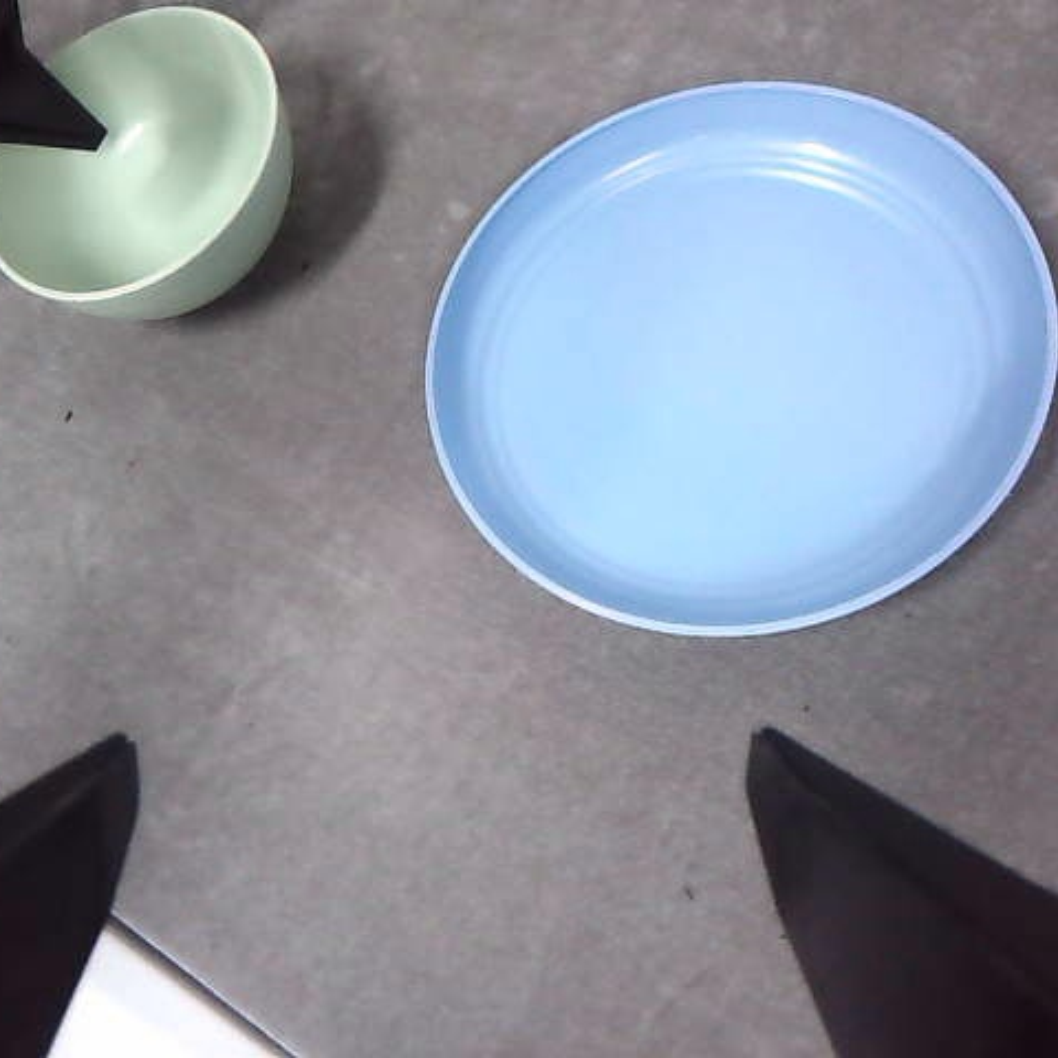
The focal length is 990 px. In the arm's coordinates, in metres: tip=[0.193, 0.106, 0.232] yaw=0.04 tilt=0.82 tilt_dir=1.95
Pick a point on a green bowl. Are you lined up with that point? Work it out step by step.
Green bowl: at (139, 230)
Spot straight below the gripper: (670, 872)
Gap right in the picture ≈ -0.205 m
Gap up in the picture ≈ 0.270 m
Picture right, in the arm's axes = (cos(yaw), sin(yaw)) = (cos(0.04), sin(0.04)) = (0.999, 0.040)
Picture up, in the arm's axes = (-sin(yaw), cos(yaw)) = (-0.040, 0.999)
Move = gap right × picture right + gap up × picture up = -0.205 × (0.999, 0.040) + 0.270 × (-0.040, 0.999) = (-0.216, 0.262) m
Goal = tip + move = (0.193, 0.106) + (-0.216, 0.262) = (-0.023, 0.368) m
Distance to move = √((-0.216)² + 0.262²) = 0.340 m
Lined up (within 0.02 m)? 0.340 ≥ 0.02, so no
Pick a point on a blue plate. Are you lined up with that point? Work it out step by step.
Blue plate: at (741, 369)
Spot straight below the gripper: (670, 872)
Gap right in the picture ≈ 0.039 m
Gap up in the picture ≈ 0.166 m
Picture right, in the arm's axes = (cos(yaw), sin(yaw)) = (cos(0.04), sin(0.04)) = (0.999, 0.040)
Picture up, in the arm's axes = (-sin(yaw), cos(yaw)) = (-0.040, 0.999)
Move = gap right × picture right + gap up × picture up = 0.039 × (0.999, 0.040) + 0.166 × (-0.040, 0.999) = (0.032, 0.167) m
Goal = tip + move = (0.193, 0.106) + (0.032, 0.167) = (0.225, 0.273) m
Distance to move = √(0.032² + 0.167²) = 0.170 m
Lined up (within 0.02 m)? 0.170 ≥ 0.02, so no
